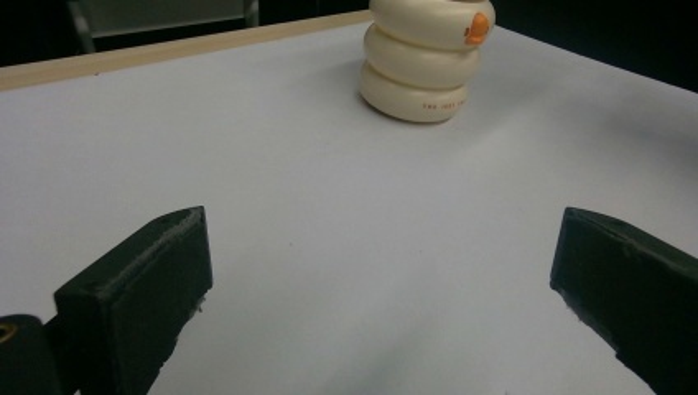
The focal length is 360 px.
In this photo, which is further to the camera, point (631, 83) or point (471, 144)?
point (631, 83)

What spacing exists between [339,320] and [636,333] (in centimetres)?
12.3

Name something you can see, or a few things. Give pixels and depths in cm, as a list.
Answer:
- holder (427, 56): 27.8 cm

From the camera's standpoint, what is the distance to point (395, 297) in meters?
0.18

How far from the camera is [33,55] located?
1.10m

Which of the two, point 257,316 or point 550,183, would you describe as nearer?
point 257,316

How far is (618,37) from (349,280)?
2.161ft

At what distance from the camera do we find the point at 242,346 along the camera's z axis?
0.508ft

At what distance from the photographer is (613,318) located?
0.241ft

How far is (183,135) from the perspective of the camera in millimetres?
262

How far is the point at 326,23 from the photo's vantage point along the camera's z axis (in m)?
0.57

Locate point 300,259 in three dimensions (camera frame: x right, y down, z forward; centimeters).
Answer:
(-2.6, 3.3, 19.4)

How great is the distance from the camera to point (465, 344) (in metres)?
0.17

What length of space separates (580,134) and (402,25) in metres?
0.23

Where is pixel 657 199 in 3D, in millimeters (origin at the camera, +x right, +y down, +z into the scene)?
(254, 2, 292)

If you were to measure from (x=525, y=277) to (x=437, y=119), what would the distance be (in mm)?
159

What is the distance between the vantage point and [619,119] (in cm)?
40.3

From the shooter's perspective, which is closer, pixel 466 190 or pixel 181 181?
pixel 181 181
